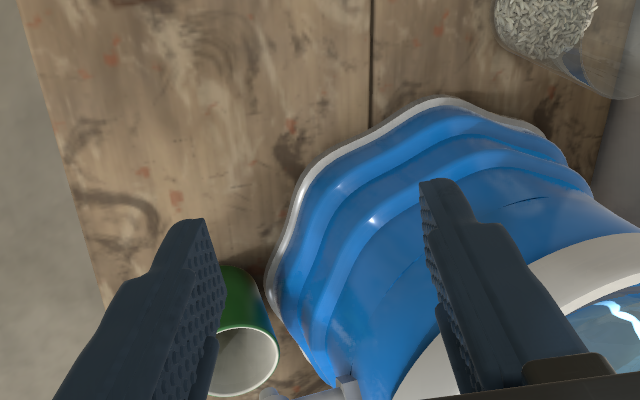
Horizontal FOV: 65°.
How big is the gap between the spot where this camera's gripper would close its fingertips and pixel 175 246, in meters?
0.04

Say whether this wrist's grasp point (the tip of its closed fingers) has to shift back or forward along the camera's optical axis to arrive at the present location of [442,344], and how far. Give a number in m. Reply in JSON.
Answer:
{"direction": "forward", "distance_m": 0.151}

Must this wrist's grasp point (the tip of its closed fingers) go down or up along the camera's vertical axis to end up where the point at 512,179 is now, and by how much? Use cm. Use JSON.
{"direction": "up", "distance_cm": 2.8}

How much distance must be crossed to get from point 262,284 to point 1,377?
4.007ft

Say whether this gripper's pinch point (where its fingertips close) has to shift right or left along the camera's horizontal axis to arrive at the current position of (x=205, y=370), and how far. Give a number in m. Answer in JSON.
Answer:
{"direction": "left", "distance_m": 0.027}

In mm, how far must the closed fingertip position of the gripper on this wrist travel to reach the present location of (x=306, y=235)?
302

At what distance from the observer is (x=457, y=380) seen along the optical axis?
4.28 inches

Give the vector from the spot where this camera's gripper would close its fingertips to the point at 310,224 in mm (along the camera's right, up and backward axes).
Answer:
(-8, -10, -297)

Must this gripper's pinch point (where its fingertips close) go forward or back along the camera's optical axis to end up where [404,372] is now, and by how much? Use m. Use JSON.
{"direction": "forward", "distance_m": 0.175}

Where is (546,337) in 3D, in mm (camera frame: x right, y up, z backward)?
(37, -22, -82)

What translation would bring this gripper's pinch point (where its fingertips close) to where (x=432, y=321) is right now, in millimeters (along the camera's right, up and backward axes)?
(73, -66, -172)

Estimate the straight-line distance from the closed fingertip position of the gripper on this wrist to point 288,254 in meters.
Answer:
0.33

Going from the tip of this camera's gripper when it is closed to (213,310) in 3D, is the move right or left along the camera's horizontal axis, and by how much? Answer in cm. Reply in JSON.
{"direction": "left", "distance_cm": 2.9}

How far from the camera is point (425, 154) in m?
0.43

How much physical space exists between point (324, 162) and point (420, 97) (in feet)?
0.36

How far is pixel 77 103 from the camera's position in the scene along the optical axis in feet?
1.28

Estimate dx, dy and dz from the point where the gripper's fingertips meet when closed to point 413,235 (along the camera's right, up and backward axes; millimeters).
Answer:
(71, -15, -228)

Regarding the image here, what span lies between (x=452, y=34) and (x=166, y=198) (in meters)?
0.30

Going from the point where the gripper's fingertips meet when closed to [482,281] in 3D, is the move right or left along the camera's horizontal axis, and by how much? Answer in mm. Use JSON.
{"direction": "right", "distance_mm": 32}

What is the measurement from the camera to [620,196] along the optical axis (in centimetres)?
56.7
